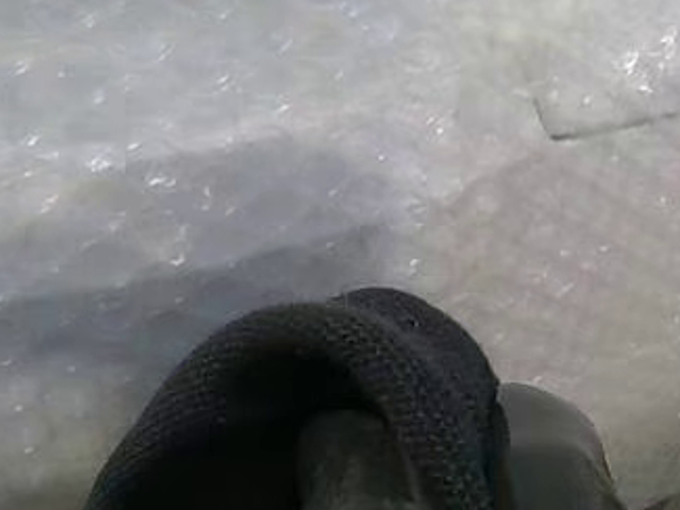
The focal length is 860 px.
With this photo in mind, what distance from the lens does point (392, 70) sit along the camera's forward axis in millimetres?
135

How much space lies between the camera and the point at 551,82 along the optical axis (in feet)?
0.504

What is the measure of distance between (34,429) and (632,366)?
16.0 cm

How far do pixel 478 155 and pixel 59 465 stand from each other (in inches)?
3.54

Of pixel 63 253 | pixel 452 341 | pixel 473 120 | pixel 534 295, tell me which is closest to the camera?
pixel 452 341

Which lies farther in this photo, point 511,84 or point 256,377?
point 511,84

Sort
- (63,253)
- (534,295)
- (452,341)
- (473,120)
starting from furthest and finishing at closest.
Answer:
1. (534,295)
2. (473,120)
3. (63,253)
4. (452,341)

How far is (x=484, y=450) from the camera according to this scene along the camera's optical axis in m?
0.069

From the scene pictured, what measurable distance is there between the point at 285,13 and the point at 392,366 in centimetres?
6.9

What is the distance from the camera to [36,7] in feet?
0.350

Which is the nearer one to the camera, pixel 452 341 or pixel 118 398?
pixel 452 341

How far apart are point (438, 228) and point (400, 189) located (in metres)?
0.013

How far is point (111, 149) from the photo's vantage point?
118 millimetres

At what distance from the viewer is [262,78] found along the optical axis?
4.88 inches

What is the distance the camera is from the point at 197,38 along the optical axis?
11.7 centimetres

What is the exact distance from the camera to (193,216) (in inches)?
5.02

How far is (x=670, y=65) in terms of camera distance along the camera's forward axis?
16.7 centimetres

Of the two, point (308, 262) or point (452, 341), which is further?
point (308, 262)

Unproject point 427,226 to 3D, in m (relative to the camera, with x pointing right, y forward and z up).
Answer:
(0.016, 0.152, 0.005)

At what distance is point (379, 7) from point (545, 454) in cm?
8.2

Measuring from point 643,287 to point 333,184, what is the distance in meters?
0.104

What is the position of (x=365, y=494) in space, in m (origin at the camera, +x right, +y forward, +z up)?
(0.002, 0.064, -0.018)

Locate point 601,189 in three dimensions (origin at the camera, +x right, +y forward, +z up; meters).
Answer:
(0.054, 0.175, 0.014)
